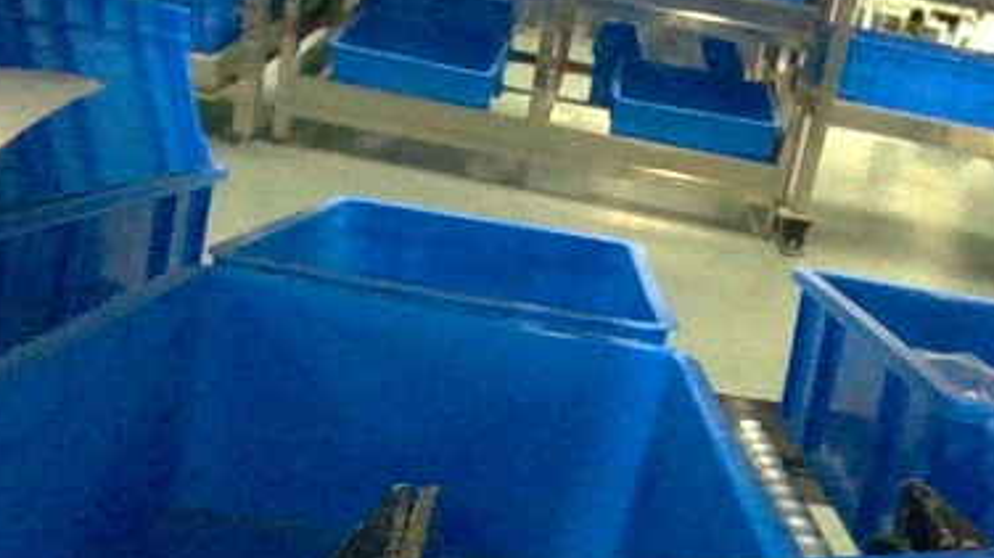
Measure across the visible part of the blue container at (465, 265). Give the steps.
Physical span ≈ 31.8 cm
Edges: (254, 230), (663, 298)
Span in pixels = √((663 - 254)² + (298 - 230)²) = 415 px
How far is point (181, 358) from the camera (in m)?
0.628
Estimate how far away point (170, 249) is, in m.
0.977
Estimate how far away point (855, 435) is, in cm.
85.5
